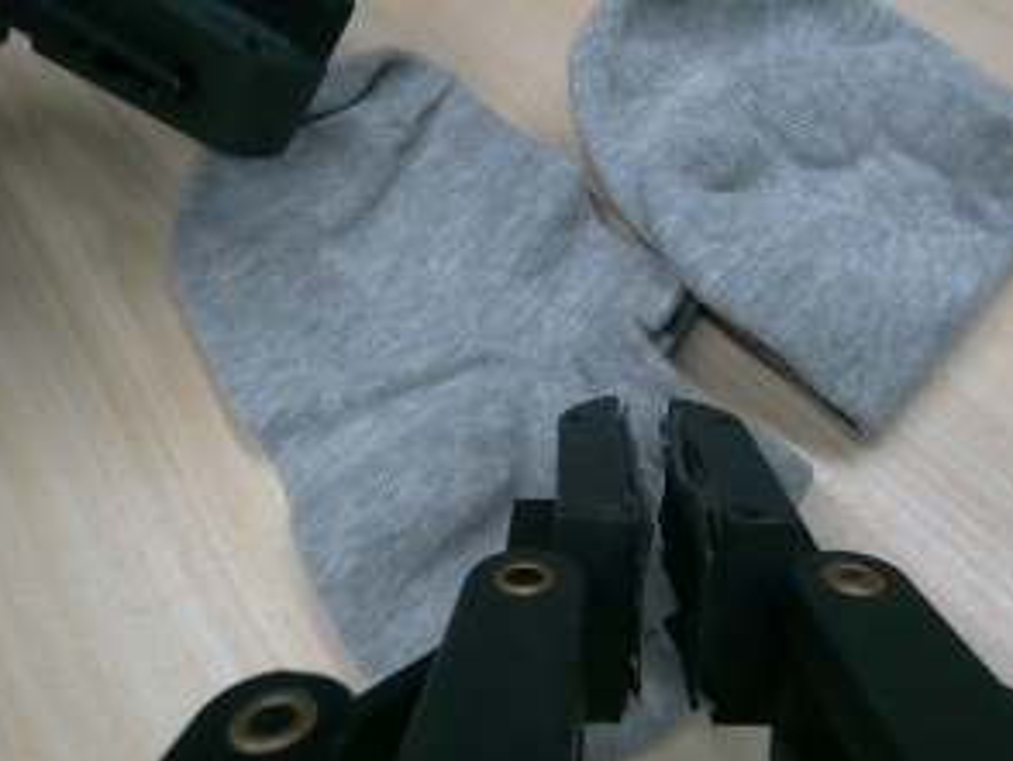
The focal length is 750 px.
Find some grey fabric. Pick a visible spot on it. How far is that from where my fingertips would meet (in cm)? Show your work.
Where the fingertips would meet: pixel (636, 470), depth ≈ 11.2 cm
Grey fabric: pixel (418, 301), depth ≈ 13.6 cm
Ahead = object depth - fingertip depth = 13.6 - 11.2 = 2.4 cm
Right of the fingertips ≈ -3.7 cm
Down from the fingertips ≈ -2.9 cm
Straight-line distance = sqrt(ahead^2 + right^2 + down^2) = sqrt(2.4^2 + (-3.7)^2 + (-2.9)^2) = 5.3 cm
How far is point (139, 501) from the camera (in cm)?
13.4
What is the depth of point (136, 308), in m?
0.15
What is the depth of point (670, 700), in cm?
10.3
